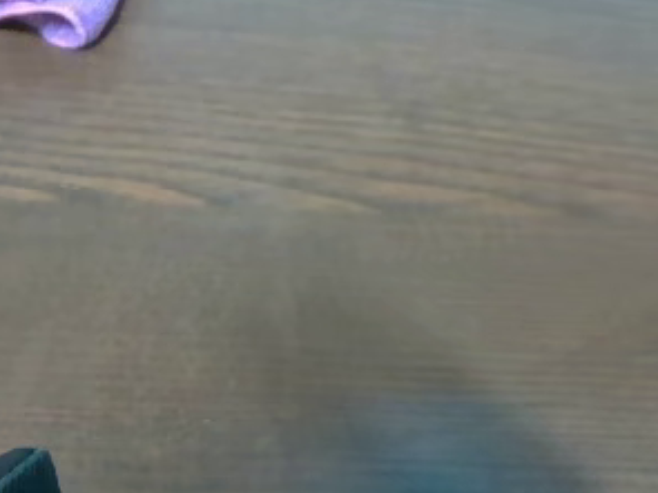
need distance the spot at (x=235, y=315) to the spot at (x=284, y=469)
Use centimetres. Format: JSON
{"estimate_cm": 6.5}
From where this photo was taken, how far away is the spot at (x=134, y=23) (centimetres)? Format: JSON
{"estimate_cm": 41.4}
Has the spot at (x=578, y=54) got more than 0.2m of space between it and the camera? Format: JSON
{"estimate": true}
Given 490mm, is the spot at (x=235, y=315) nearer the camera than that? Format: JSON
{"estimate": true}
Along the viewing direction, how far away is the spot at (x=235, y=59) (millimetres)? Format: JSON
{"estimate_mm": 395}
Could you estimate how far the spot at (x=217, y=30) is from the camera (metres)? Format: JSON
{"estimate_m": 0.414}
